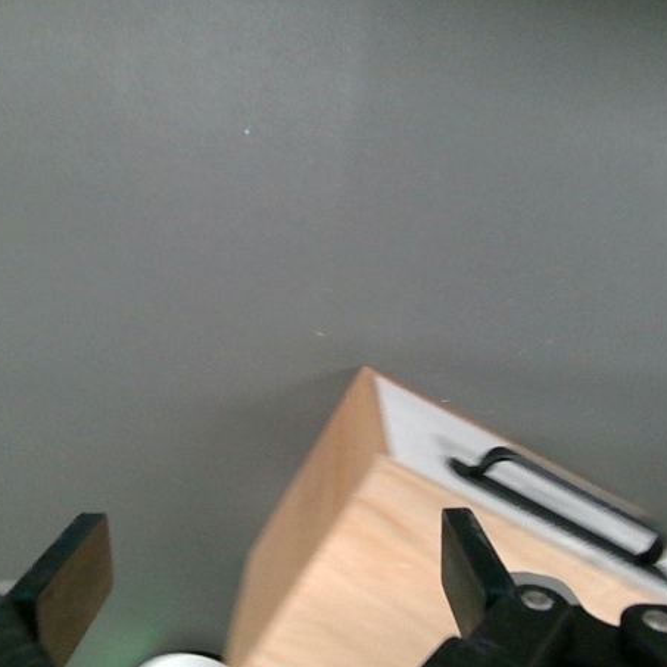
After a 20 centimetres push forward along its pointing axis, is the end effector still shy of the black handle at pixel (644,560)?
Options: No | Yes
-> Yes
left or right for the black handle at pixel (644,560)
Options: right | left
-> right
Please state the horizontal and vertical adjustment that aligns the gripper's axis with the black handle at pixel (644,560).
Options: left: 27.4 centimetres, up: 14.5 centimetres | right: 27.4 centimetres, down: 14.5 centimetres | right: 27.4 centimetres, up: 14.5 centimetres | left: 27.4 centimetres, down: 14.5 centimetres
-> right: 27.4 centimetres, down: 14.5 centimetres
